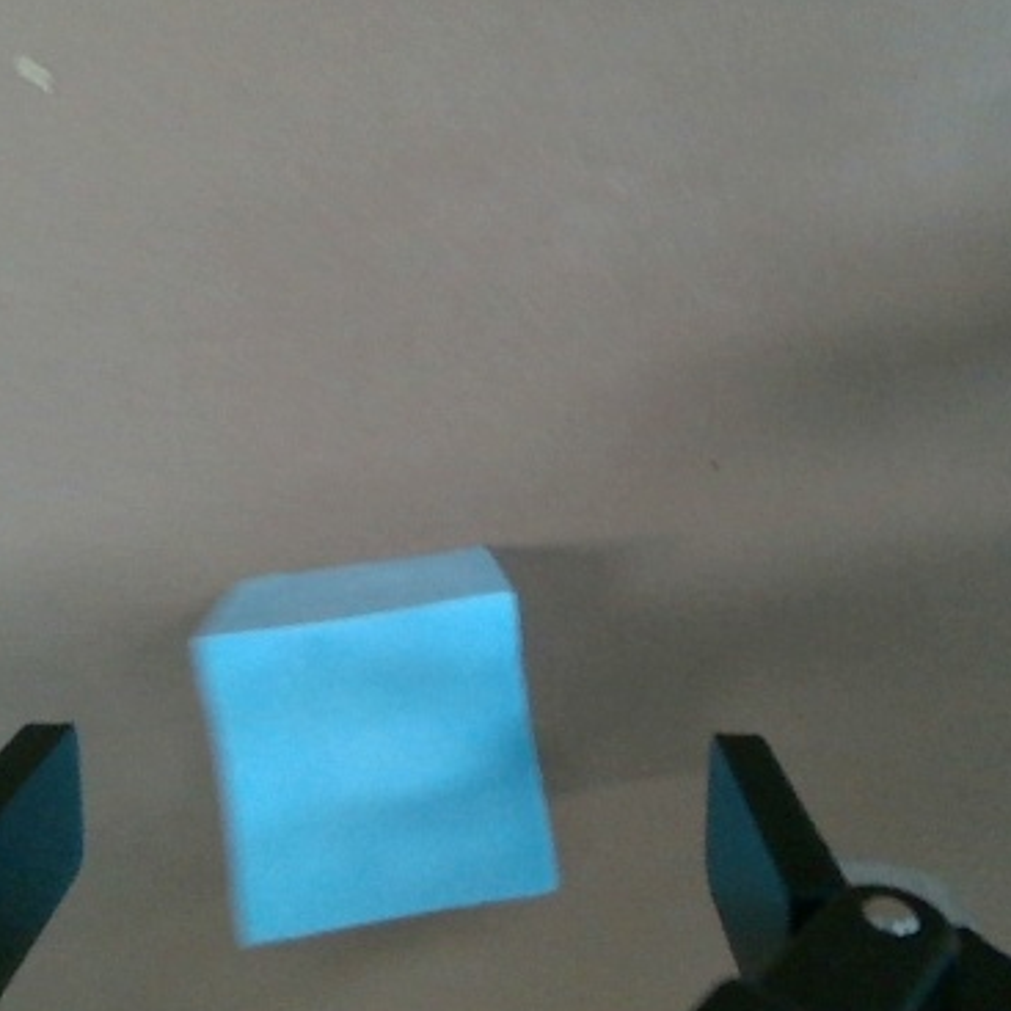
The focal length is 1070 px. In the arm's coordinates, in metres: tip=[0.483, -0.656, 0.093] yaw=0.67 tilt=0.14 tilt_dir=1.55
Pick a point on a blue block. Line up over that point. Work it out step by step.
Blue block: at (365, 684)
Spot straight below the gripper: (393, 760)
Offset right in the picture ≈ -0.005 m
Offset up in the picture ≈ 0.013 m
Picture right, in the arm's axes = (cos(yaw), sin(yaw)) = (cos(0.67), sin(0.67)) = (0.784, 0.621)
Picture up, in the arm's axes = (-sin(yaw), cos(yaw)) = (-0.621, 0.784)
Move = offset right × picture right + offset up × picture up = -0.005 × (0.784, 0.621) + 0.013 × (-0.621, 0.784) = (-0.012, 0.007) m
Target = tip + move = (0.483, -0.656) + (-0.012, 0.007) = (0.471, -0.649) m
Distance to move = √((-0.012)² + 0.007²) = 0.014 m
Lined up before the move (within 0.02 m)? 0.014 < 0.02, so yes
